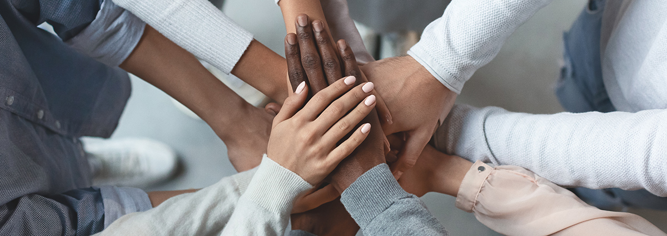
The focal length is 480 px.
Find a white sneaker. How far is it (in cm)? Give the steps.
Location: (129, 161)
Edge pixels: (88, 159), (177, 165)
Apparent size = √((177 − 88)² + (165 − 159)²) = 89 px
Actual size ≈ 20.0 cm
Depth = focal length × actual size ÷ apparent size = 480 × 20.0 ÷ 89 = 107.9 cm
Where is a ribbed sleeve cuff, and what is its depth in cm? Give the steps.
Location: (372, 195)
Edge pixels: (349, 212), (393, 178)
Apparent size = √((393 − 349)² + (212 − 178)²) = 56 px
Actual size ≈ 7.2 cm
Depth = focal length × actual size ÷ apparent size = 480 × 7.2 ÷ 56 = 61.7 cm
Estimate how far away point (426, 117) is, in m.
0.726
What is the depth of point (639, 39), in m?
0.751
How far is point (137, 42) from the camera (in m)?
0.767
